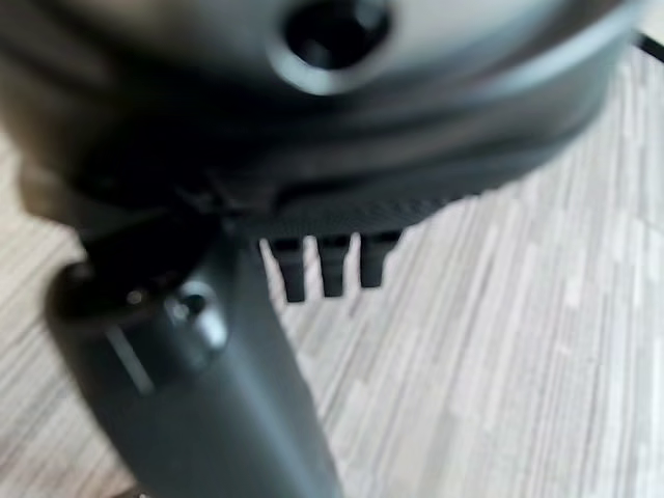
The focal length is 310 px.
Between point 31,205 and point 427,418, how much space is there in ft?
1.736

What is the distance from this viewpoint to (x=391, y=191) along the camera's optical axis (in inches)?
2.49

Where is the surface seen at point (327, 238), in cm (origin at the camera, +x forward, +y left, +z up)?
(10.0, 0.1, 0.7)

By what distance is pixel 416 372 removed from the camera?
496 millimetres

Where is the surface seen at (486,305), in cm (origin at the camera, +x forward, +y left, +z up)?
(58.3, -28.7, -8.5)

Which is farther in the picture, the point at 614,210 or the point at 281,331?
the point at 614,210

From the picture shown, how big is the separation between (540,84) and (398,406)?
494 millimetres

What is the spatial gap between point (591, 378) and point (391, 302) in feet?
1.343

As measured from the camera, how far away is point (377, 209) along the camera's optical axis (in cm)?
6.8

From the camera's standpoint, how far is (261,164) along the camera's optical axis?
2.18 inches

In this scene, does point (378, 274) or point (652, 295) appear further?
point (652, 295)

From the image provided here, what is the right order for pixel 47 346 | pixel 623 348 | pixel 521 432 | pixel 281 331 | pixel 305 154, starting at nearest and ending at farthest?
1. pixel 305 154
2. pixel 281 331
3. pixel 47 346
4. pixel 521 432
5. pixel 623 348

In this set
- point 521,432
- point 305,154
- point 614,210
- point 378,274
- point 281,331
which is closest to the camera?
point 305,154

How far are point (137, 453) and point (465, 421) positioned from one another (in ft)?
1.791

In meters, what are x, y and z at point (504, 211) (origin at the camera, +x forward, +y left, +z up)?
(0.685, -0.378, 0.106)

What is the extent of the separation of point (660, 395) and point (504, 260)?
0.397m

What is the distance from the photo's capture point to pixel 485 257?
0.624 metres

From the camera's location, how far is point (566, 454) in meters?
0.514

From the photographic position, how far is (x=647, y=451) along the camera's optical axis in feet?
1.799

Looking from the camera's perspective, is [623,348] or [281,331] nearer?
[281,331]

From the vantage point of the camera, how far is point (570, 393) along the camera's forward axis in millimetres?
557

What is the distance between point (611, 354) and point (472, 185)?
78.1 centimetres

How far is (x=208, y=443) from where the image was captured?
2.41 inches
